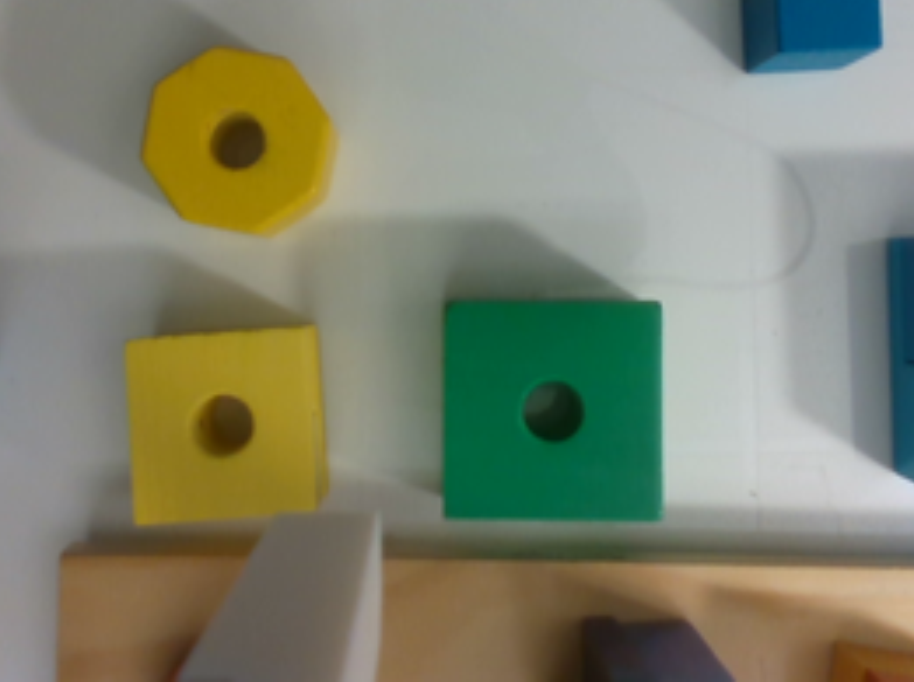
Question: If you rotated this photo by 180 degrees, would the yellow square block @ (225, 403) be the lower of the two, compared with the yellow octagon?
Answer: no

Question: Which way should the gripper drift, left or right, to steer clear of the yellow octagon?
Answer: right

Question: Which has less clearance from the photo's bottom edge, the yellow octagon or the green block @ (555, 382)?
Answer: the green block

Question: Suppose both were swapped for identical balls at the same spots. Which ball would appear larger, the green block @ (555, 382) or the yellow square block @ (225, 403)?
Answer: the green block

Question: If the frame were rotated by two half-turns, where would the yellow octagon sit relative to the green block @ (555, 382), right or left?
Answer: left

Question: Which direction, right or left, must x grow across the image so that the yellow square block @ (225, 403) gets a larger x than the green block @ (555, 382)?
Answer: left

